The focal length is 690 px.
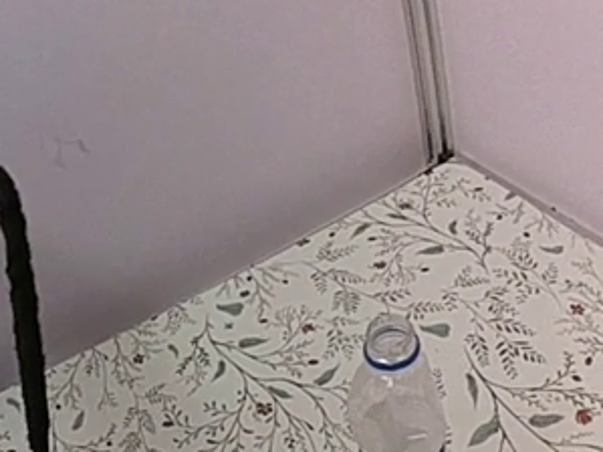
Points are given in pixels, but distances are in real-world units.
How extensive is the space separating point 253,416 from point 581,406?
0.298 meters

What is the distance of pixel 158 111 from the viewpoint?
2.344ft

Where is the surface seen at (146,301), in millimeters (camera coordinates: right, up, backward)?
(-186, -92, -812)

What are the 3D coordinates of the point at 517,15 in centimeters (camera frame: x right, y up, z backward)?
(23.7, 22.1, -69.5)

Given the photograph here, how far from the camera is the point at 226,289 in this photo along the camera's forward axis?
30.41 inches

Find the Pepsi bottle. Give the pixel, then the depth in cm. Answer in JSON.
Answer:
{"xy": [398, 436], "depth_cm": 38.1}

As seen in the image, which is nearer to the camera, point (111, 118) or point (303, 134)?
point (111, 118)

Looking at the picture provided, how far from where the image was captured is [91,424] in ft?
2.110

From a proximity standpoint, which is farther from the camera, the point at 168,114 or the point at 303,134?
the point at 303,134

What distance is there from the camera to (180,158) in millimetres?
754

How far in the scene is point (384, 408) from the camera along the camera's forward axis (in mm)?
374

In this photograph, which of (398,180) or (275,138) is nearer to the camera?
(275,138)

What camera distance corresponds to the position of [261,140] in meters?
0.798

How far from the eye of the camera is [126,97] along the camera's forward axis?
0.688m

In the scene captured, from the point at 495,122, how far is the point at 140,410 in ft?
1.733

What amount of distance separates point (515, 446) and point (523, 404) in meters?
0.044

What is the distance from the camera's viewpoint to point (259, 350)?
0.691m

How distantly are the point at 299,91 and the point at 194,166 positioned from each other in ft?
0.497
